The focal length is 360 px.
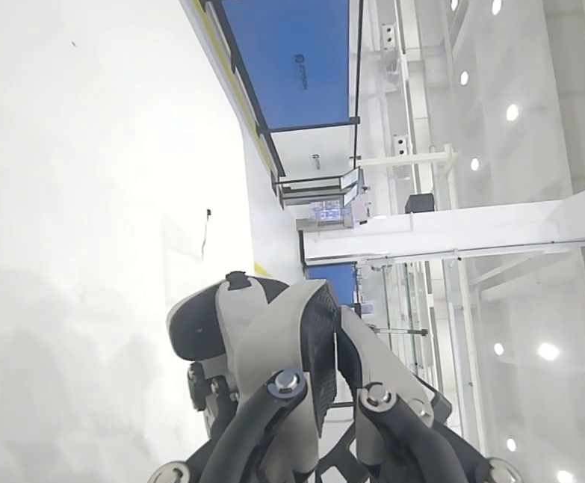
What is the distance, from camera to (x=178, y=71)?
0.466 meters

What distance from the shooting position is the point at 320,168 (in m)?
4.326

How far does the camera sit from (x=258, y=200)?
3493 mm

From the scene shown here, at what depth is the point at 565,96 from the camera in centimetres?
306.6

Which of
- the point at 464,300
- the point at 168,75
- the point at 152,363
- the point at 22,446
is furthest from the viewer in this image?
the point at 464,300

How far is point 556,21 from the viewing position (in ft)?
10.464

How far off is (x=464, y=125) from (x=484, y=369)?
3214 mm

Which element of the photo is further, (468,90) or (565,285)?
(468,90)

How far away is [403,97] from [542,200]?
7.575ft

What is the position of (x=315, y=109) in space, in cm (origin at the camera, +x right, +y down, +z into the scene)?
(22.8, -116.1, 332.1)

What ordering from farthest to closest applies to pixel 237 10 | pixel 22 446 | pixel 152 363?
pixel 237 10 > pixel 152 363 > pixel 22 446

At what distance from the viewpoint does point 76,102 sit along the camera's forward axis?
0.279 meters

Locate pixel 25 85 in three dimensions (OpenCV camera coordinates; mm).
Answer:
(-155, -88, 235)

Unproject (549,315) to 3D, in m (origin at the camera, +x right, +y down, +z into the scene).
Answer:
(2.621, 0.723, 3.098)

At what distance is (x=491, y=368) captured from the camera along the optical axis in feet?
12.811

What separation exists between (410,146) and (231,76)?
8.787 ft

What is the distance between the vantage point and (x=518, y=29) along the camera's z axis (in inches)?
142.13

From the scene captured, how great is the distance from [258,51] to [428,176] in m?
2.947

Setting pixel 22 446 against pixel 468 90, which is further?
pixel 468 90

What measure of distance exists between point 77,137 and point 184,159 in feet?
0.598

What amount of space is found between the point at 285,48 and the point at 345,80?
55.8 cm

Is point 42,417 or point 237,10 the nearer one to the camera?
point 42,417

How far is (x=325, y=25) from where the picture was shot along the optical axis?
99.20 inches
